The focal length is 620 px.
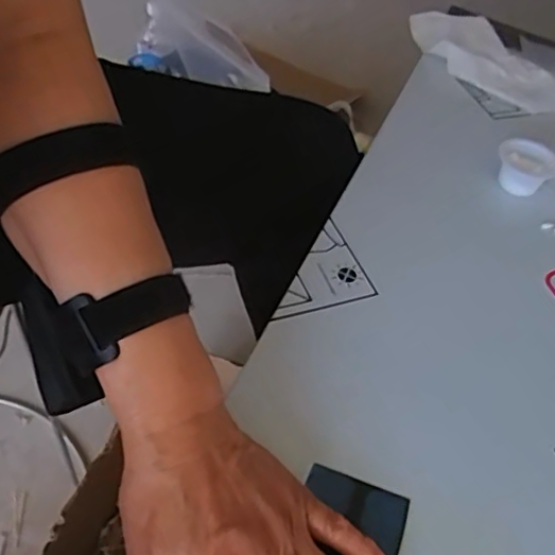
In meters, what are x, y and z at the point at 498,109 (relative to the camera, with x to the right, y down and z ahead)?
(0.229, -0.170, 0.630)

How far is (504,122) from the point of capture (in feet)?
2.020

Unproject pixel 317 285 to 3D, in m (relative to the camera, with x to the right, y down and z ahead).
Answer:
(0.031, 0.007, 0.444)

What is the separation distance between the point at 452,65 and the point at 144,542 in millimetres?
557

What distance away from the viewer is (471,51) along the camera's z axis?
652 millimetres

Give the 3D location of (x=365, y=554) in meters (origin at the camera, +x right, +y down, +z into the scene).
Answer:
(0.046, 0.143, 0.306)

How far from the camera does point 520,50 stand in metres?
0.687

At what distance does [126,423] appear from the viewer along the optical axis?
0.300 meters

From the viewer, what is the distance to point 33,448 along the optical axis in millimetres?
807

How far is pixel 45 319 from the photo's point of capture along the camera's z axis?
0.342 metres

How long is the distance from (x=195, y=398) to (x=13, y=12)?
186 mm

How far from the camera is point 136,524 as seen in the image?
0.287 metres

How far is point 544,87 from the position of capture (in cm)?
65.0

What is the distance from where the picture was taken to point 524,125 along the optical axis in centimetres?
61.4
